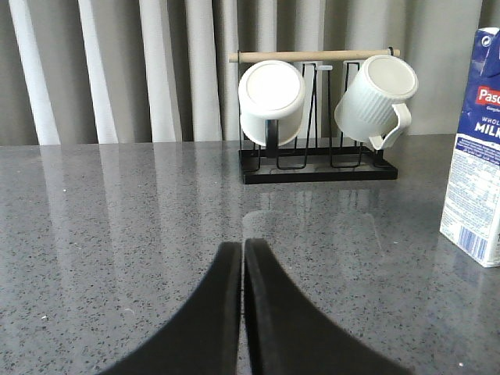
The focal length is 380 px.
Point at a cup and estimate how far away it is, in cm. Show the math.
Position in the image: (384, 82)
Edge pixels: (357, 140), (405, 62)
Size in the image = sqrt((405 - 357)^2 + (140 - 62)^2) = 92 px
Real size: about 11.8 cm
Depth = focal length * real size / size in the image = 380 * 11.8 / 92 = 48.7 cm
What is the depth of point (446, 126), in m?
0.795
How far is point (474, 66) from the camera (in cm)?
34.1
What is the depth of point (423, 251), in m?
0.373
